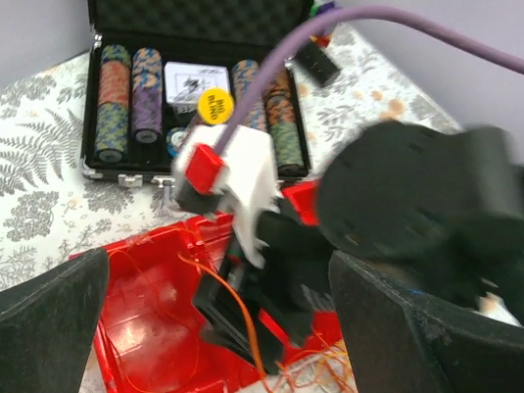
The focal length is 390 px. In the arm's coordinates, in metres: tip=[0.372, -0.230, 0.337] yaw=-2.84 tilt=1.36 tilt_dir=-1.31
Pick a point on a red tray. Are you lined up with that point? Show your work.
Red tray: pixel (162, 374)
Spot straight below the gripper: (161, 357)
Error right in the picture ~ 0.003 m
Error up in the picture ~ -0.018 m
Picture right, in the arm's axes = (cos(yaw), sin(yaw)) = (cos(-2.84), sin(-2.84)) = (-0.955, -0.297)
Picture up, in the arm's axes = (-sin(yaw), cos(yaw)) = (0.297, -0.955)
Move = error right * picture right + error up * picture up = 0.003 * (-0.955, -0.297) + (-0.018) * (0.297, -0.955) = (-0.008, 0.016) m
New position = tip + move = (0.372, -0.230) + (-0.008, 0.016) = (0.364, -0.214) m
Length of the move = sqrt((-0.008)**2 + 0.016**2) = 0.018 m
Lined up (within 0.02 m)? 0.018 < 0.02, so yes
